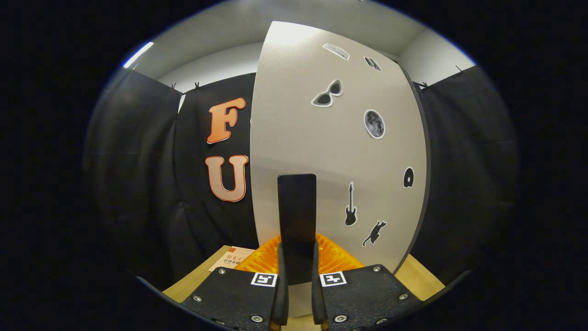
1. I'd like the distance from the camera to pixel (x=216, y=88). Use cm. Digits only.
79.8
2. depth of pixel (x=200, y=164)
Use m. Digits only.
0.786
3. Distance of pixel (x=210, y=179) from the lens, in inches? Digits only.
30.4
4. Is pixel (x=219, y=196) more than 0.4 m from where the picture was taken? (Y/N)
Y
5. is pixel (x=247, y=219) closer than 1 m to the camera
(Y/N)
Y
